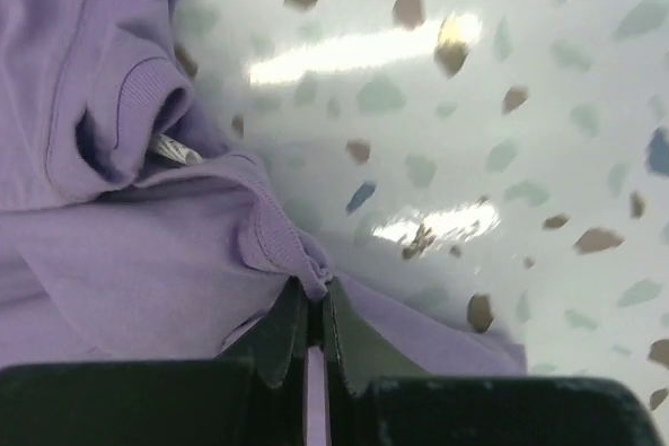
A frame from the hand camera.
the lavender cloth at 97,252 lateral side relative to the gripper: left
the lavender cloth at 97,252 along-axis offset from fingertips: 0.022 meters
